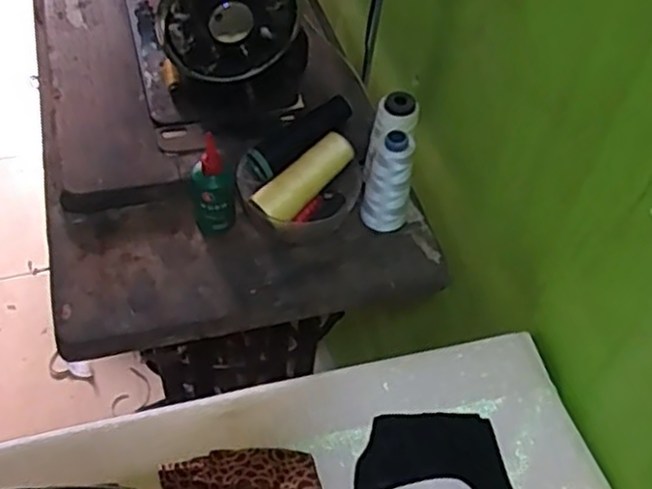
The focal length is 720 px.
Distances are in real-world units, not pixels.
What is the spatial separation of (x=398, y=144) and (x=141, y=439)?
0.352m

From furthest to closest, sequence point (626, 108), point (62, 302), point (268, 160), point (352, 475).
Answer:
point (268, 160) → point (62, 302) → point (352, 475) → point (626, 108)

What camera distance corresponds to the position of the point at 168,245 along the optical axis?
2.430 ft

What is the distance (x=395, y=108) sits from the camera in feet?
2.348

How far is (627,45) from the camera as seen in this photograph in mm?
505

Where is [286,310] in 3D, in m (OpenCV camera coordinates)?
(-0.041, 0.064, 0.705)

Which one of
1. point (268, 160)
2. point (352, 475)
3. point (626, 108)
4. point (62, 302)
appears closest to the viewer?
point (626, 108)

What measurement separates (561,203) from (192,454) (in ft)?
1.202

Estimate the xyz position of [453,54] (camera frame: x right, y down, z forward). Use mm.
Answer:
(127, -194, 758)

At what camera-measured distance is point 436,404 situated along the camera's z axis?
2.041 ft

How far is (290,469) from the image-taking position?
57.8 cm

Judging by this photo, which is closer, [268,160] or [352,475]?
[352,475]

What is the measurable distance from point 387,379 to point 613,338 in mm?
181

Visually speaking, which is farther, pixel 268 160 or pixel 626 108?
pixel 268 160

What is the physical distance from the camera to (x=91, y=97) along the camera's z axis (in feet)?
2.780

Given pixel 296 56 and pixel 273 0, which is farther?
pixel 296 56

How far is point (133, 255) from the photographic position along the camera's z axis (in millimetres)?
720

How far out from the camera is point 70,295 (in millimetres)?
680

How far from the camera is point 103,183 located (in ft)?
2.485

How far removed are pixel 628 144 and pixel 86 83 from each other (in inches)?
24.37

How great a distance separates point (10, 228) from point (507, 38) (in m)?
1.445

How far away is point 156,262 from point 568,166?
0.389 m

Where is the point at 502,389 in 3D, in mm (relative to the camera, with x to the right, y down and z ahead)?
(149, 124, 637)
